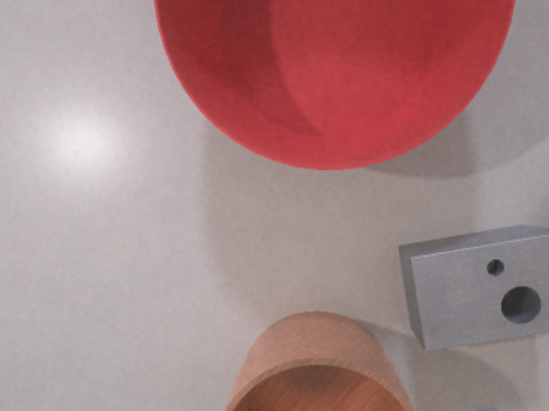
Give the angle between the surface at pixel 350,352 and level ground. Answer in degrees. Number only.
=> 89
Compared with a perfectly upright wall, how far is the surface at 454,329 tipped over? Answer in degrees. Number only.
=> 90
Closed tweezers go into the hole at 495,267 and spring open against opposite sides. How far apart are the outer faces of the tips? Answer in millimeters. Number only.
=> 9
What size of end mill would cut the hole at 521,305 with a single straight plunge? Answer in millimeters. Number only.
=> 20
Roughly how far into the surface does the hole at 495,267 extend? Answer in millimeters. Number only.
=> 14
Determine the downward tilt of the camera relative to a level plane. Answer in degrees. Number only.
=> 84
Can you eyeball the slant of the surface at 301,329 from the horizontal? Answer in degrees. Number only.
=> 88
